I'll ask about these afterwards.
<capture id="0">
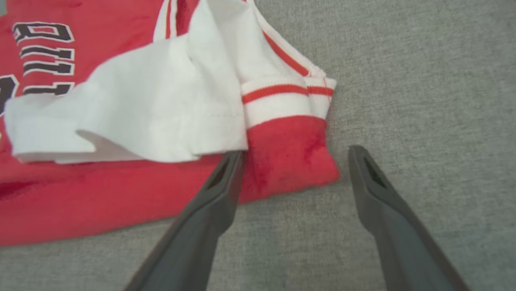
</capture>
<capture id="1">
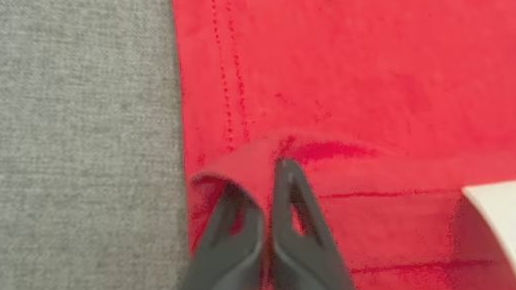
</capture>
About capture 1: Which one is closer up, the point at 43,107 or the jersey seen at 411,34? The point at 43,107
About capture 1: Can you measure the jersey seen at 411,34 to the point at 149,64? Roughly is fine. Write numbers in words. Eighty-three millimetres
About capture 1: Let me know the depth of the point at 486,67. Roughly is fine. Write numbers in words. One hundred fifty-eight millimetres
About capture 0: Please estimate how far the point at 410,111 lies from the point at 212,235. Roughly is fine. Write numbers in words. Eighty-eight millimetres
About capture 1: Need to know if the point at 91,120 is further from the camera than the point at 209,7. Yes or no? No
